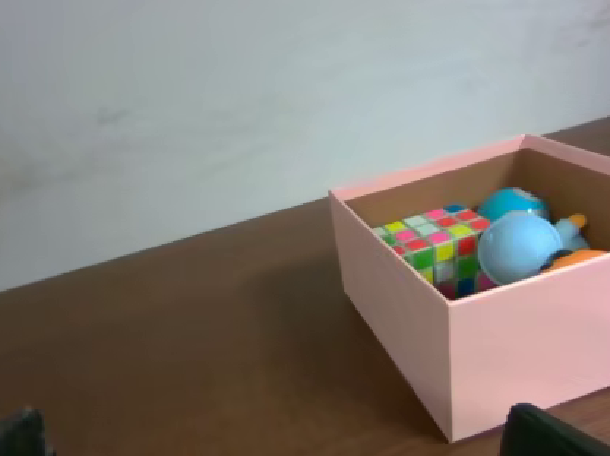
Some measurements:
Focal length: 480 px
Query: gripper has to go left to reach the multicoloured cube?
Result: No.
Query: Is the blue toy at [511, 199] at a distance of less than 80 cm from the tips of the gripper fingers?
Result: Yes.
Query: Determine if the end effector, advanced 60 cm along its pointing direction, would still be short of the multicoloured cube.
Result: No.
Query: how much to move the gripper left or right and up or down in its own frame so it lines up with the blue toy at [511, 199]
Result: Right 19.0 cm / down 5.1 cm.
